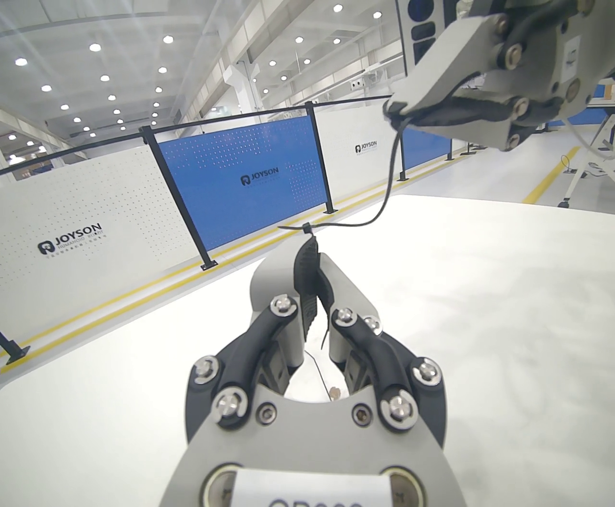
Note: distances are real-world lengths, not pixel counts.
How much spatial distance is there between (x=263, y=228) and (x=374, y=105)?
6.349ft

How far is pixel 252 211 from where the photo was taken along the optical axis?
2.152m

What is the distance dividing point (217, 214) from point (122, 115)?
5.645 m

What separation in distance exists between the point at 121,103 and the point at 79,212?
524.9 cm

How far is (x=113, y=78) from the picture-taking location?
158.23 inches

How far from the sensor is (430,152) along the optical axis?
134.60 inches

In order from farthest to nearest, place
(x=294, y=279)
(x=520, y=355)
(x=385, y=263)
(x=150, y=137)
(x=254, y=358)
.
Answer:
(x=150, y=137) > (x=385, y=263) > (x=520, y=355) > (x=294, y=279) > (x=254, y=358)

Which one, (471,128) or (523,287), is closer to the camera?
(471,128)

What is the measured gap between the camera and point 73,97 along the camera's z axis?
13.106 ft

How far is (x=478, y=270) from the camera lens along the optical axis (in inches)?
12.44

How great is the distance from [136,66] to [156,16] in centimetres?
119.7

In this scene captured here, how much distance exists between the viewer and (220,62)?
4.582 meters

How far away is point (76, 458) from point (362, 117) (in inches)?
120.61

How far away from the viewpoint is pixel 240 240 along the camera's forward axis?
237.2 cm

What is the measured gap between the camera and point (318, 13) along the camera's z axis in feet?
12.948

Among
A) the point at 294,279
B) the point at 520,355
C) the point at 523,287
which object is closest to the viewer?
the point at 294,279

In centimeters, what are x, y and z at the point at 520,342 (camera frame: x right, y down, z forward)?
(20.1, 8.6, 21.0)

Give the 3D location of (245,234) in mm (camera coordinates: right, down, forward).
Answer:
(-629, -188, 2193)

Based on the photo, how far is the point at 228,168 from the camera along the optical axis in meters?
1.910

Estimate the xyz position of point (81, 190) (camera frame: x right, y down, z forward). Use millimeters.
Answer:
(-1512, -415, 1420)

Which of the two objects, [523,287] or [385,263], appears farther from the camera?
[385,263]

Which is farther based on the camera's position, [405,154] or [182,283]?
[405,154]

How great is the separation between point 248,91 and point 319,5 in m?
1.974
